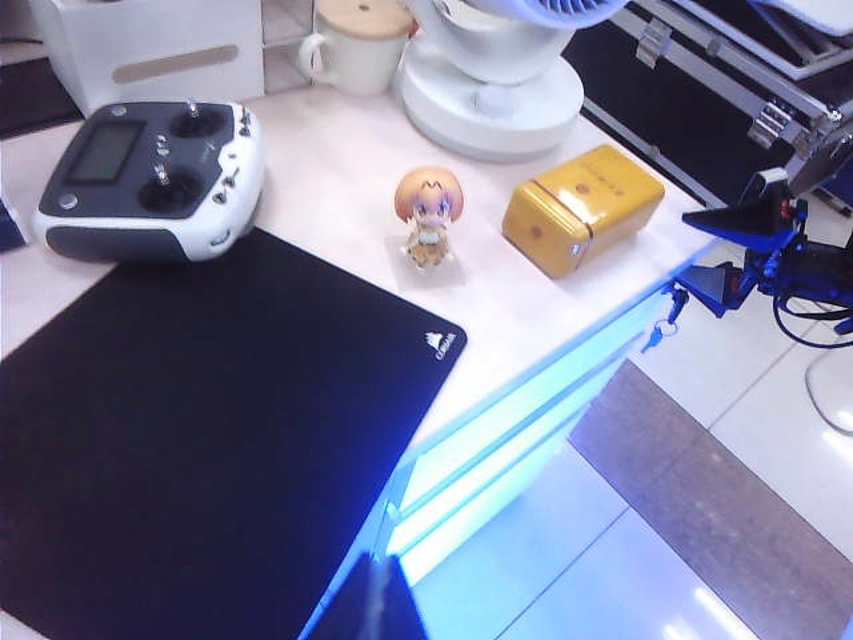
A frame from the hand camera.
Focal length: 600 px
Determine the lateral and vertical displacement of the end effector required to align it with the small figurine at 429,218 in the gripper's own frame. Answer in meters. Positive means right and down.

[-0.001, 0.082]

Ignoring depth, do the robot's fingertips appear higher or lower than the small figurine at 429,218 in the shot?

lower

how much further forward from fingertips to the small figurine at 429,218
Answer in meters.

0.398

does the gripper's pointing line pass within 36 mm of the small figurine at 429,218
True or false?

false

